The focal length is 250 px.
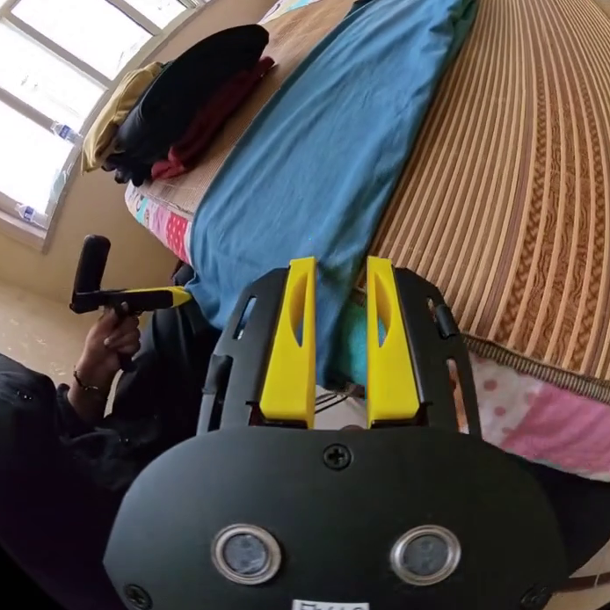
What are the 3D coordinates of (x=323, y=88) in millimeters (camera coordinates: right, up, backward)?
(16, 306, -265)

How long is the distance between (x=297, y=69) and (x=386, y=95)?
0.251 meters

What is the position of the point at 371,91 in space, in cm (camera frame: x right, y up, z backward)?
(7.3, 25.5, -21.8)

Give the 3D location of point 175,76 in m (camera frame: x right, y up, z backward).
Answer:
(-0.258, 0.394, -0.293)

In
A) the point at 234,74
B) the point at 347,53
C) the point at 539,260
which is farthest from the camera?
the point at 234,74

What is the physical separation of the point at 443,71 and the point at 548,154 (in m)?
0.163

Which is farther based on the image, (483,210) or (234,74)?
(234,74)

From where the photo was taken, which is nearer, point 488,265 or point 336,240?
point 488,265

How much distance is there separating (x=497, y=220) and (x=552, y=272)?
0.058m

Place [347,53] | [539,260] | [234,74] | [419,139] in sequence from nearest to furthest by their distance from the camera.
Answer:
1. [539,260]
2. [419,139]
3. [347,53]
4. [234,74]

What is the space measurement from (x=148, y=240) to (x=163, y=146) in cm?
122.9

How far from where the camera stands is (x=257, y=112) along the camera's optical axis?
37.0 cm

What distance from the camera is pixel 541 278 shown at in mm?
117

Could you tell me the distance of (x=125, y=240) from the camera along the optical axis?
1.286m

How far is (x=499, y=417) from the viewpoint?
0.436ft

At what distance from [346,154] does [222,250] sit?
18.2 centimetres

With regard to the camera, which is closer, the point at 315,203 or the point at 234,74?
the point at 315,203

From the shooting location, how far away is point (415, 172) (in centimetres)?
18.3

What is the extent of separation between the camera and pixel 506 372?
0.416 feet

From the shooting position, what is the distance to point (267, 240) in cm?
25.1

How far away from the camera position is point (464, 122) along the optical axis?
15.9cm

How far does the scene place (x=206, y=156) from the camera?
0.426m

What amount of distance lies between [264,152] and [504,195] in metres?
0.291
